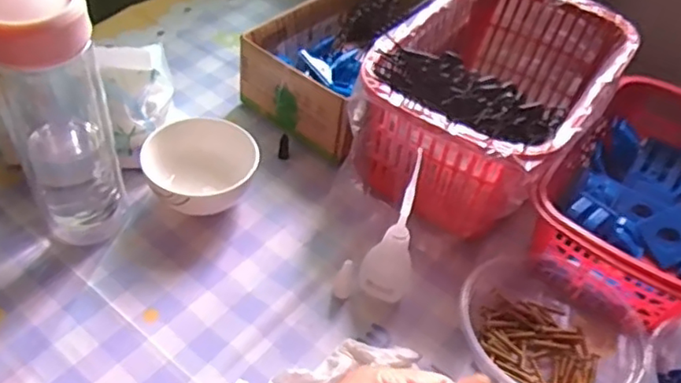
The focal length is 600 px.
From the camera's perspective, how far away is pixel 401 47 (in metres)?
0.472

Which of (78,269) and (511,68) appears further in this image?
(511,68)

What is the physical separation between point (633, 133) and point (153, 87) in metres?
0.401

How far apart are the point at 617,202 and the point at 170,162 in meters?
0.366

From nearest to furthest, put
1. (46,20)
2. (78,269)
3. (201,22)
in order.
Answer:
(46,20) < (78,269) < (201,22)

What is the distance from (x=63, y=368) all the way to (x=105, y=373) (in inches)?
1.11

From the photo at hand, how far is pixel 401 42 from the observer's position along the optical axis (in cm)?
48.3

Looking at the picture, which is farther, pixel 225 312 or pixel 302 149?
pixel 302 149

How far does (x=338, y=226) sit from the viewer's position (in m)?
0.481

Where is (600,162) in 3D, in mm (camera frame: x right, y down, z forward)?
(216, -22, 533)

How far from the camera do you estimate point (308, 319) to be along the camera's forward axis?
0.420 m

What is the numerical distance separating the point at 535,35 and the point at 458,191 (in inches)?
8.14

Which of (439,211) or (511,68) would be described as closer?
(439,211)

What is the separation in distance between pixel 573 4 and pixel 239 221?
1.110 ft

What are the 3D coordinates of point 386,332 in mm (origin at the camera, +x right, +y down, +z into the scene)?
(31, 100, 421)

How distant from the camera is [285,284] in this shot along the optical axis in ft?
1.439

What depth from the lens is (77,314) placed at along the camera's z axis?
1.293 feet

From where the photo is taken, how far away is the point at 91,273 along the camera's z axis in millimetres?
421

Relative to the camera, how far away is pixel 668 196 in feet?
1.704

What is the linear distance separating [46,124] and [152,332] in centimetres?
16.5

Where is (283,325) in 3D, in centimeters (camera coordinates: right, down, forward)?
(-4.1, 9.5, 41.2)

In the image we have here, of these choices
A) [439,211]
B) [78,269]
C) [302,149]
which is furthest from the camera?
[302,149]

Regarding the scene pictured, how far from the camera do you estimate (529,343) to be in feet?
1.380
